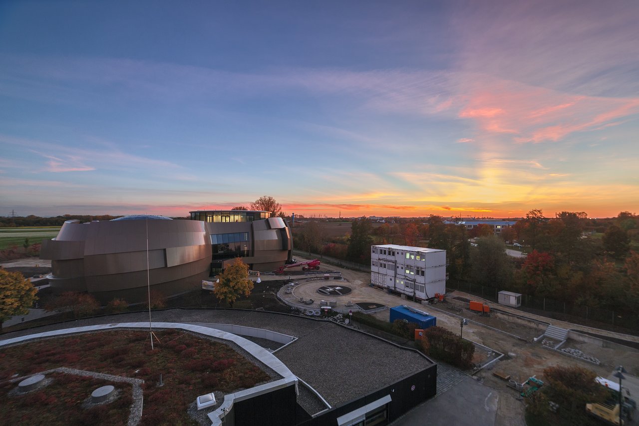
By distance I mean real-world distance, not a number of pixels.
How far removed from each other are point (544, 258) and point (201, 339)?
153 feet

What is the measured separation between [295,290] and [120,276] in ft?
81.9

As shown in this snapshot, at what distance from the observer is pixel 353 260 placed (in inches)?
2847

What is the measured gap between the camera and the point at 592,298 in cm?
3250

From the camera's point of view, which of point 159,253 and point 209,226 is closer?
point 159,253

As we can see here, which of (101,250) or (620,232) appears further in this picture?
(620,232)

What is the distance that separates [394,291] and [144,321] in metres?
36.0

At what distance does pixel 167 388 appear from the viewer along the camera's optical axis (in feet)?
39.5

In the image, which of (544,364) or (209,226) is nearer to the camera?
(544,364)

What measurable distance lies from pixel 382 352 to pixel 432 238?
151 feet

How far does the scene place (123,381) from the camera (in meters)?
12.6

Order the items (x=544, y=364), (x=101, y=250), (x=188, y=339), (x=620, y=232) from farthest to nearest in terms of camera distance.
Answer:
(x=620, y=232)
(x=101, y=250)
(x=544, y=364)
(x=188, y=339)

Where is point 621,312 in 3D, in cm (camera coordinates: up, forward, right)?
(-1192, 3078, 3603)

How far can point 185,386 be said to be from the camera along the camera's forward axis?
12359 mm

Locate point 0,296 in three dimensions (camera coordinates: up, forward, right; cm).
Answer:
(-829, 2564, -3170)

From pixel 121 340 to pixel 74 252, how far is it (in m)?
24.5

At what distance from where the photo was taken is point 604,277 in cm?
3334

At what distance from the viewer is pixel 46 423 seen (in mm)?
9727

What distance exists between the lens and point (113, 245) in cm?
3412

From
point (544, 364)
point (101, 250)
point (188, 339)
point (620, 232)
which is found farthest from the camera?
point (620, 232)

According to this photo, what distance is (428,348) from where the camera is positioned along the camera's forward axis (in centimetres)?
2317

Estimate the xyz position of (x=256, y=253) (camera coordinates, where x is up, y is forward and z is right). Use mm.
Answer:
(-8911, 56125, -13747)

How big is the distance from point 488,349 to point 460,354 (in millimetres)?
5954
